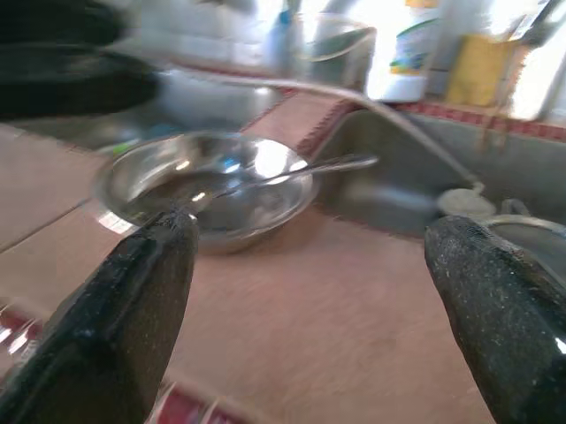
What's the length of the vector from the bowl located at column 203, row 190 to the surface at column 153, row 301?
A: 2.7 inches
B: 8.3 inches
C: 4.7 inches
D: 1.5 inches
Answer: B
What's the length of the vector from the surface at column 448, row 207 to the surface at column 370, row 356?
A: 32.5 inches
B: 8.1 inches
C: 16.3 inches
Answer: C
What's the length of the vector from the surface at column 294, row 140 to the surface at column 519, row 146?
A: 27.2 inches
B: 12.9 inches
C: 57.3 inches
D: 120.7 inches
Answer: B
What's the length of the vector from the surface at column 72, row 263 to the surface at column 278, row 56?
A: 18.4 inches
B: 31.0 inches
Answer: A
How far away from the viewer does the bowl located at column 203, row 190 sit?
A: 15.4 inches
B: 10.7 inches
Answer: B
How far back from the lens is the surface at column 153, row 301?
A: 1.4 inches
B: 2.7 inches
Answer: B
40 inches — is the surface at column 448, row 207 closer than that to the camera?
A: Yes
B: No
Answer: A
